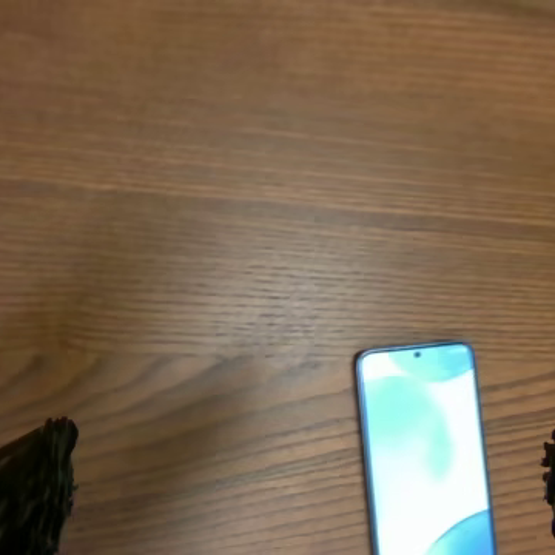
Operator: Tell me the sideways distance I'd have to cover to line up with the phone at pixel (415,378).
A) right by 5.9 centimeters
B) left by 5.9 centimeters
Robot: A) right by 5.9 centimeters
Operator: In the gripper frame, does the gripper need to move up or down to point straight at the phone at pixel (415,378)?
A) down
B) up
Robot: A) down
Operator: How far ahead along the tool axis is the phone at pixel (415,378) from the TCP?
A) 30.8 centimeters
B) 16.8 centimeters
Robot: B) 16.8 centimeters
